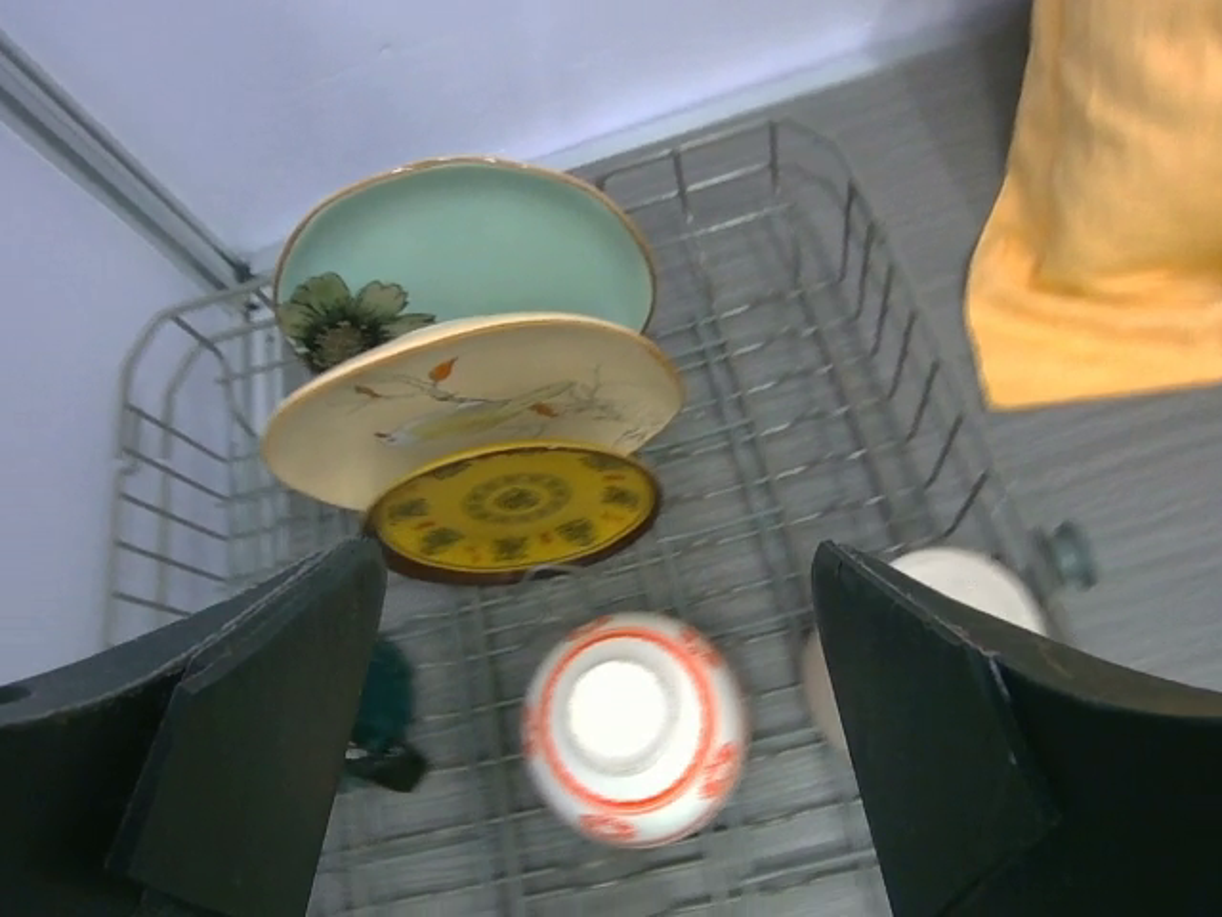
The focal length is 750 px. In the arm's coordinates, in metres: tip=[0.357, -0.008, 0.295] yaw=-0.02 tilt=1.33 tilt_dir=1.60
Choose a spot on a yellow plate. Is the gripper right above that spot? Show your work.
Yellow plate: pixel (482, 516)
Where the gripper would land: (689, 702)
Offset right in the image: about -0.104 m
Offset up in the image: about 0.096 m
Image right, in the arm's axes = (cos(yaw), sin(yaw)) = (cos(-0.02), sin(-0.02)) = (1.000, -0.020)
Image up, in the arm's axes = (-sin(yaw), cos(yaw)) = (0.020, 1.000)
Move = offset right * image right + offset up * image up = -0.104 * (1.000, -0.020) + 0.096 * (0.020, 1.000) = (-0.102, 0.098) m
Goal = tip + move = (0.357, -0.008) + (-0.102, 0.098) = (0.255, 0.090) m
Distance to move = sqrt((-0.102)^2 + 0.098^2) = 0.141 m
Lined up (within 0.02 m)? 0.141 >= 0.02, so no
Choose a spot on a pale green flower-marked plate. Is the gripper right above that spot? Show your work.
Pale green flower-marked plate: pixel (440, 239)
Where the gripper would land: (689, 702)
Offset right in the image: about -0.105 m
Offset up in the image: about 0.209 m
Image right, in the arm's axes = (cos(yaw), sin(yaw)) = (cos(-0.02), sin(-0.02)) = (1.000, -0.020)
Image up, in the arm's axes = (-sin(yaw), cos(yaw)) = (0.020, 1.000)
Move = offset right * image right + offset up * image up = -0.105 * (1.000, -0.020) + 0.209 * (0.020, 1.000) = (-0.101, 0.211) m
Goal = tip + move = (0.357, -0.008) + (-0.101, 0.211) = (0.256, 0.203) m
Distance to move = sqrt((-0.101)^2 + 0.211^2) = 0.234 m
Lined up (within 0.02 m)? 0.234 >= 0.02, so no
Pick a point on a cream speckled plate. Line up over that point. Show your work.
Cream speckled plate: pixel (468, 383)
Where the gripper would land: (689, 702)
Offset right in the image: about -0.091 m
Offset up in the image: about 0.136 m
Image right, in the arm's axes = (cos(yaw), sin(yaw)) = (cos(-0.02), sin(-0.02)) = (1.000, -0.020)
Image up, in the arm's axes = (-sin(yaw), cos(yaw)) = (0.020, 1.000)
Move = offset right * image right + offset up * image up = -0.091 * (1.000, -0.020) + 0.136 * (0.020, 1.000) = (-0.088, 0.138) m
Goal = tip + move = (0.357, -0.008) + (-0.088, 0.138) = (0.269, 0.130) m
Distance to move = sqrt((-0.088)^2 + 0.138^2) = 0.164 m
Lined up before the move (within 0.02 m)? 0.164 >= 0.02, so no
